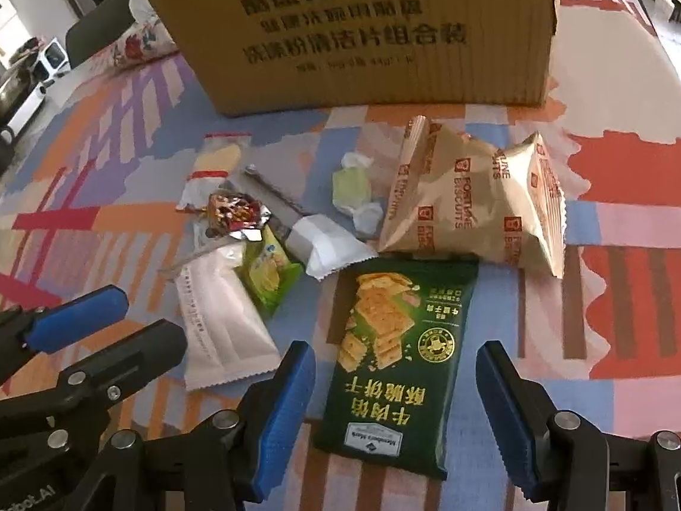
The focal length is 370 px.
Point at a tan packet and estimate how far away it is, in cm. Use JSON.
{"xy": [461, 195], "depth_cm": 14.1}
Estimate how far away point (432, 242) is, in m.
0.15
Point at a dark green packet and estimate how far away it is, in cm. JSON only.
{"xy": [395, 370], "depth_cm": 13.1}
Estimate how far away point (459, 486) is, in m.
0.12
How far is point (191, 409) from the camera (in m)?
0.14
